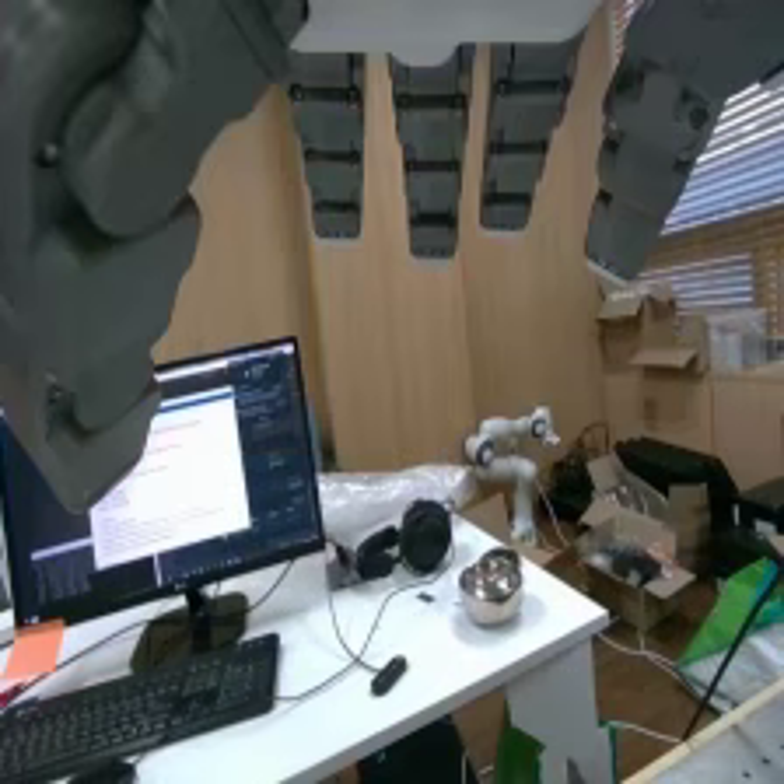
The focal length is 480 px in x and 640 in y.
If x were measured leftward from the right edge, which of the keyboard at pixel (134, 715) and the image centre would have the higher x, the object or the centre? the object
If a pan meant to centre the monitor went the wrong way, which edge of the view would the monitor drift toward, right or left? left
